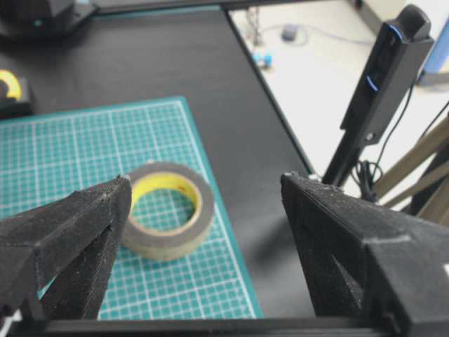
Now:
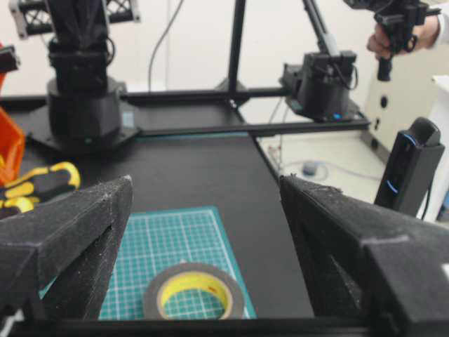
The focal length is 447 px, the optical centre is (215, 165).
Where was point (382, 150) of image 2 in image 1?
[366, 10]
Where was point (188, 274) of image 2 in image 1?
[156, 175]
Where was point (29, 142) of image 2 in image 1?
out of view
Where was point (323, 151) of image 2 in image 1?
[303, 13]
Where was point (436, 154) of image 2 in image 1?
[423, 49]
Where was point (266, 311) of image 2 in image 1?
[237, 208]
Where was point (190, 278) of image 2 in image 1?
[158, 179]
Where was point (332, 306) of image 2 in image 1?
on the gripper
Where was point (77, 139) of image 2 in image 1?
[25, 22]
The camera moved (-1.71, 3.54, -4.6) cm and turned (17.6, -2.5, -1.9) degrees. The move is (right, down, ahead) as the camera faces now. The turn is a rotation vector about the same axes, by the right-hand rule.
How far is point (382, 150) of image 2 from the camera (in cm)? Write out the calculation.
In image 1: (366, 10)
Lens distortion: small
With the camera's turn undone = (366, 10) rotated by (-17.6, 2.5, 1.9) degrees = (382, 157)
Parallax in y = 157 - 150 = 7 px, too small to triangulate
Depth by eye ~ 235.4 cm
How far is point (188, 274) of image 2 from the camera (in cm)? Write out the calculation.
In image 1: (156, 175)
Lens distortion: small
With the camera's turn undone = (156, 175) rotated by (-17.6, 2.5, 1.9) degrees = (170, 316)
Parallax in y = 316 - 274 = 42 px
Pixels from centre = 316 - 165 = 151 px
Depth = (focal length * move down - pixels from centre * move ahead) / parallax = (447 * 3.54 - 151 * (-4.6)) / 42 = (1582.38 - (-694.6)) / 42 = 2276.98 / 42 = 54.2 cm
